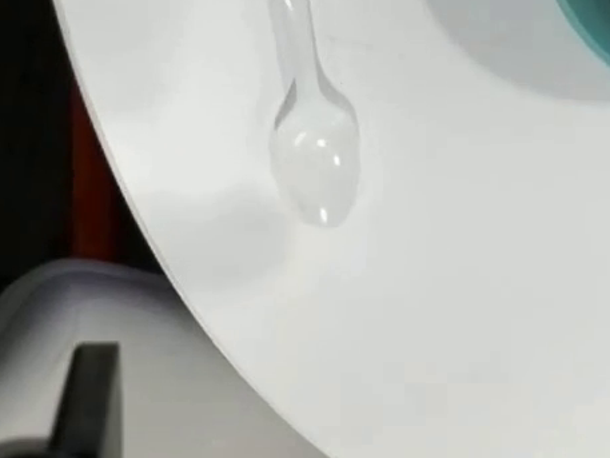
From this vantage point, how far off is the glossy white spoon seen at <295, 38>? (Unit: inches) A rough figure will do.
It's 14 in away.

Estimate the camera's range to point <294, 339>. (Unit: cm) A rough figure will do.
Its depth is about 43 cm.

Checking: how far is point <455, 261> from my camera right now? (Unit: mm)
420 mm from the camera.

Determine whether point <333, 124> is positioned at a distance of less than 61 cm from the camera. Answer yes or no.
yes

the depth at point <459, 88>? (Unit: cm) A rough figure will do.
Estimated at 37 cm.

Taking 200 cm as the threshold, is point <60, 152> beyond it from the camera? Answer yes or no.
no

